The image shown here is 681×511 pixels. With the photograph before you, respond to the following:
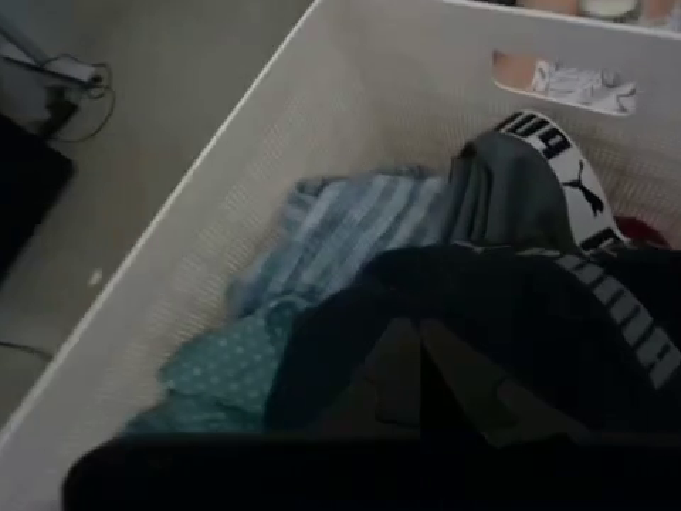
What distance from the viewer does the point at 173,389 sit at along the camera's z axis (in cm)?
24.8

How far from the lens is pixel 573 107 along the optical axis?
0.251m

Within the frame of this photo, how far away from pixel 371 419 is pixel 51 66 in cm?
266.4

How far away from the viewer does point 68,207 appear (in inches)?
70.21

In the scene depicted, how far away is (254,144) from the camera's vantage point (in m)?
0.275

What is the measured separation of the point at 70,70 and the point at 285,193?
2.317m

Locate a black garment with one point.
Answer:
(544,334)

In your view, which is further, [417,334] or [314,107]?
[314,107]

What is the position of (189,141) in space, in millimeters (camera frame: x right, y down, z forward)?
(-551, -420, 1742)

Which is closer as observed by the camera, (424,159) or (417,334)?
(417,334)

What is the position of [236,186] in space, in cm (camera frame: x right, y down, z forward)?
(-6.0, -4.0, 27.5)

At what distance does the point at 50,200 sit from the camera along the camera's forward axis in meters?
1.798

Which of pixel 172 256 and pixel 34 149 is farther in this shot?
pixel 34 149

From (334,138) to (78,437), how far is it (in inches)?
9.14

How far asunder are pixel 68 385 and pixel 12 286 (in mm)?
1786

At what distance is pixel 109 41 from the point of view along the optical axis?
2180 mm

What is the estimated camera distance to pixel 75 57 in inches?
87.07

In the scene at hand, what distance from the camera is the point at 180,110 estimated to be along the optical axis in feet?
6.008
